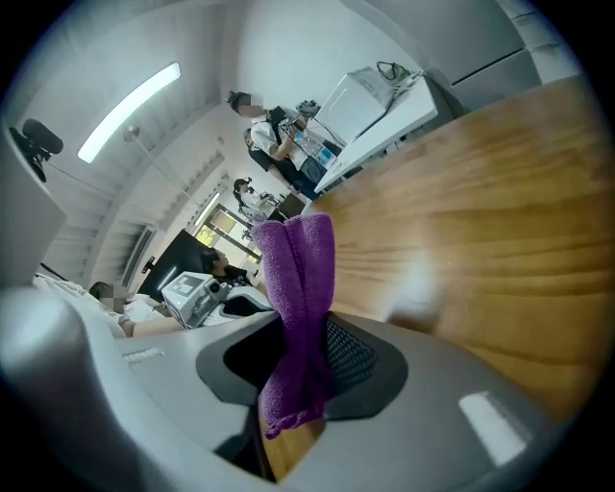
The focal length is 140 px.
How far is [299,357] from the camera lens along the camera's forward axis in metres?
0.090

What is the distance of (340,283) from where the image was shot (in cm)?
23.0

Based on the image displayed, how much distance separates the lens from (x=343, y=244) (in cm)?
28.7

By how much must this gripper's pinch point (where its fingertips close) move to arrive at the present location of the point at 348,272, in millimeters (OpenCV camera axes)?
(76, -6, 124)

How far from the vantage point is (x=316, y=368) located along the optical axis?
90 millimetres

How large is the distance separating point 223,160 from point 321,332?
5.305 meters

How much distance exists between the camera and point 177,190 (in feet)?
9.597

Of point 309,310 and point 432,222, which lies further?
point 432,222

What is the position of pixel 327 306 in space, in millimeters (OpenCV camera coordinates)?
(14, 44, 97)

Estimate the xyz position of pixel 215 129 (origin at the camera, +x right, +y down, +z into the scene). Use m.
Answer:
(-2.191, -2.766, 2.603)

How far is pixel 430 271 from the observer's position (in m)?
0.122

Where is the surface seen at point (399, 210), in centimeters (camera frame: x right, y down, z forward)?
(14.8, -5.3, 20.6)

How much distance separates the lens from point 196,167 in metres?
3.084

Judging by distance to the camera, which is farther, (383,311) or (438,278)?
(383,311)

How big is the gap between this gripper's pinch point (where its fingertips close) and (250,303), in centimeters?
16.3

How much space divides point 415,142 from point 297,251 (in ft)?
1.287

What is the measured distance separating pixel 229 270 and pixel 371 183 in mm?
1511

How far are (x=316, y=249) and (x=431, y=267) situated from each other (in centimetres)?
12.7

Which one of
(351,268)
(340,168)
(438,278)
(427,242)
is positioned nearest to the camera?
(438,278)

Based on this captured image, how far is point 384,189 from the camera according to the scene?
0.270 metres

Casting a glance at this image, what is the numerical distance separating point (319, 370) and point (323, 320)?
4.3cm

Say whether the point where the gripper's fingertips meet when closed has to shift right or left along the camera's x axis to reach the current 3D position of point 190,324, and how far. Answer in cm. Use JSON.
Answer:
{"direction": "left", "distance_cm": 19.0}

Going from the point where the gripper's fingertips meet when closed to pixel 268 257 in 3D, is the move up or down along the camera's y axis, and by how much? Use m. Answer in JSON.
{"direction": "up", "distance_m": 0.044}

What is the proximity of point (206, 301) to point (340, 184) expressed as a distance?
558 mm

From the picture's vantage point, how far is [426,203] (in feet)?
0.545

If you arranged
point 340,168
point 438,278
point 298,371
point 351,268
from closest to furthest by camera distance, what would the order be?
point 298,371, point 438,278, point 351,268, point 340,168
